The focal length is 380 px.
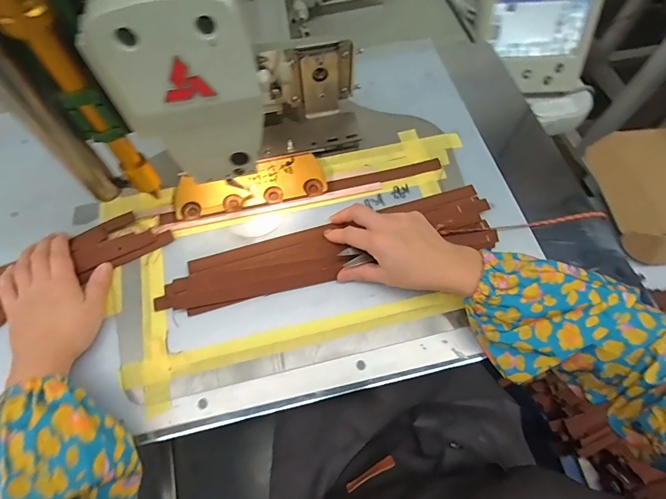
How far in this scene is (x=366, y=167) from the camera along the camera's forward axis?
48.9 centimetres

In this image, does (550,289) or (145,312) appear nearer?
(550,289)

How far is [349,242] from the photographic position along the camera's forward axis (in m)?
0.40

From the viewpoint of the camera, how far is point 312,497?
0.51 metres

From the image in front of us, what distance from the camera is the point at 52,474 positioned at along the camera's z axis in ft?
0.92

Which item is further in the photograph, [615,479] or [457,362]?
[615,479]

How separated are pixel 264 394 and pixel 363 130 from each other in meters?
0.35

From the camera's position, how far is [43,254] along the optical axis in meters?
0.41

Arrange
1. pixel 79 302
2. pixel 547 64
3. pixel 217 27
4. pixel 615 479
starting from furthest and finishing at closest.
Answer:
pixel 547 64 → pixel 615 479 → pixel 79 302 → pixel 217 27

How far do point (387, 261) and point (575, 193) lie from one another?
0.28 meters

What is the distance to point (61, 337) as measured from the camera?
359 millimetres

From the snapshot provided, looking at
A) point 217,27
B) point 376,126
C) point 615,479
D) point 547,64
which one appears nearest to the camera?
point 217,27

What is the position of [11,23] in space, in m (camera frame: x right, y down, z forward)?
(-0.200, -0.141, 0.235)

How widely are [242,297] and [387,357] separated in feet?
0.55

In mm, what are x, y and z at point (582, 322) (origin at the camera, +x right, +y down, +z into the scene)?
(223, 65, 338)

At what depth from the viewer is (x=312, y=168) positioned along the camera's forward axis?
0.48 meters

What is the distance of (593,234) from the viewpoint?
448mm

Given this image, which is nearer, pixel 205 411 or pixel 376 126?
pixel 205 411

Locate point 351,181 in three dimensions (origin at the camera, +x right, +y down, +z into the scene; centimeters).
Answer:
(2.4, -8.7, 47.9)

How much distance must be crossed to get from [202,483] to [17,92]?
1.16 meters

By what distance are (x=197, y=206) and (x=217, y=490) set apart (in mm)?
1025

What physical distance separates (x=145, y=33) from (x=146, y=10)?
0.58 inches

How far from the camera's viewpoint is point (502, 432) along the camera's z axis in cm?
53.8
